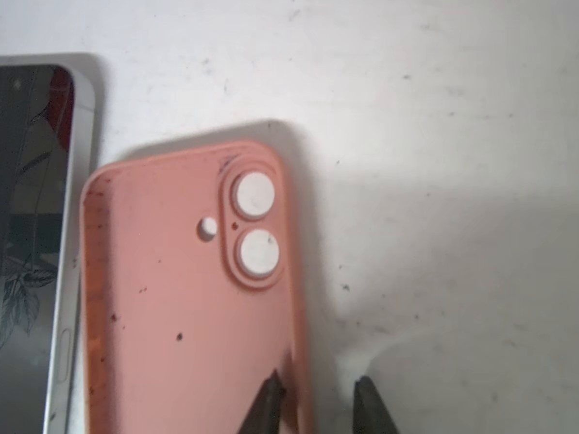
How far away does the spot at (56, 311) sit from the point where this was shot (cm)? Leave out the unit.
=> 12.3
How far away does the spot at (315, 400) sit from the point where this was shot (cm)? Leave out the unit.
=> 10.1
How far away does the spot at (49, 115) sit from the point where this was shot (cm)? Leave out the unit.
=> 12.4
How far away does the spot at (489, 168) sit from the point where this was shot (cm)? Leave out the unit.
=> 8.9
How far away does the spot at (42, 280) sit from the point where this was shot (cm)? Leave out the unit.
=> 12.5
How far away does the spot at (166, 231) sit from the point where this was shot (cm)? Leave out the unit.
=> 11.9
